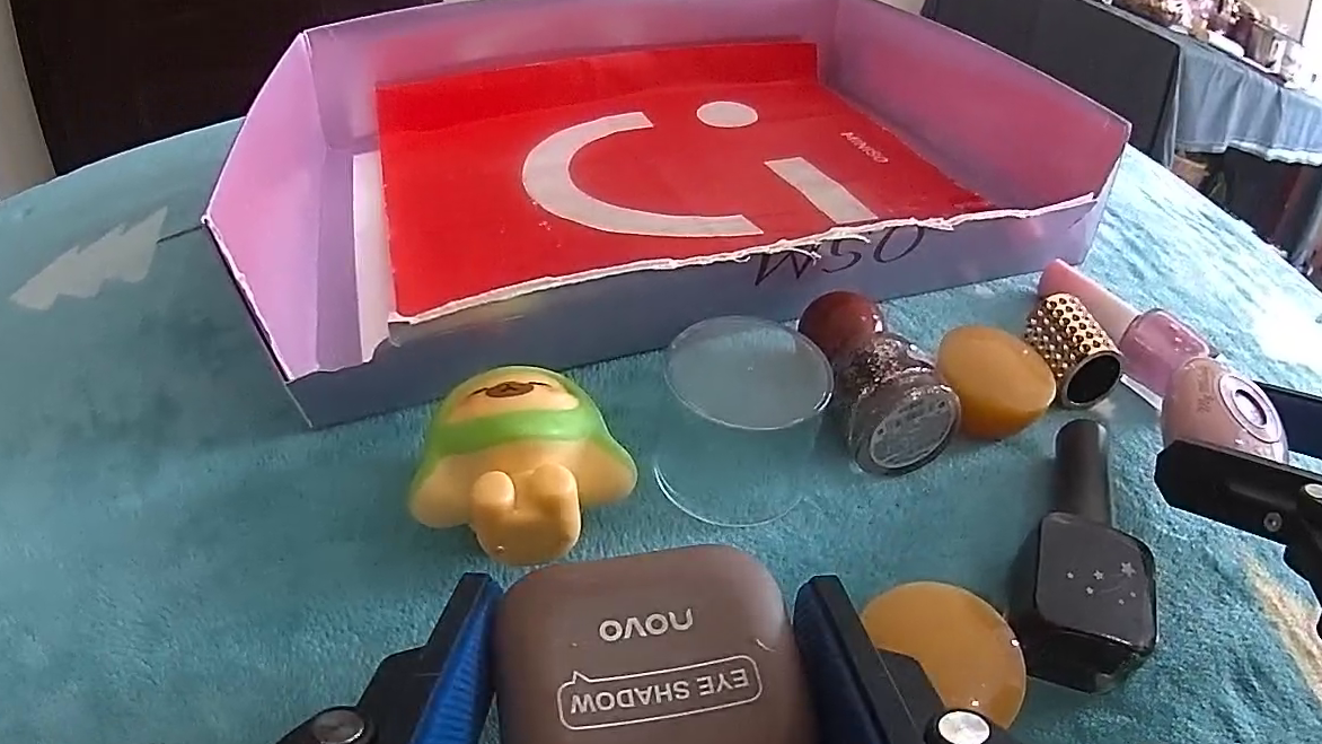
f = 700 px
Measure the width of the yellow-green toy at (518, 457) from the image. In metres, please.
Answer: I'd put it at 0.040 metres.
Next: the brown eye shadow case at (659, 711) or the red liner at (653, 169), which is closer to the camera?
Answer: That would be the brown eye shadow case.
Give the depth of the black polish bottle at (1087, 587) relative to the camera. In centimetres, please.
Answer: The camera is 12.1 centimetres from the black polish bottle at (1087, 587).
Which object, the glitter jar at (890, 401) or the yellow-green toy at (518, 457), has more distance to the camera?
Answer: Farther: the glitter jar
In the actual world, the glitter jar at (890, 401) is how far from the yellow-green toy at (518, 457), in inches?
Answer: They're about 3.4 inches apart.
